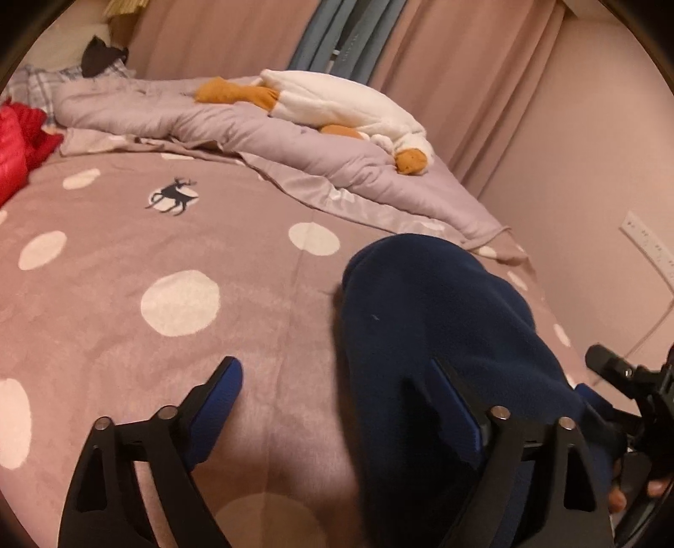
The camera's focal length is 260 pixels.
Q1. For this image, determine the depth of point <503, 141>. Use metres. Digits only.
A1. 1.105

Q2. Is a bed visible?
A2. yes

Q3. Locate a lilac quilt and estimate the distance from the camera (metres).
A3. <236, 127>, 0.394 metres

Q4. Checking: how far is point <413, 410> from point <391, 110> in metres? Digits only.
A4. 0.766

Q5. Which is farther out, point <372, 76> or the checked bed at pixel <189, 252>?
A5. not found

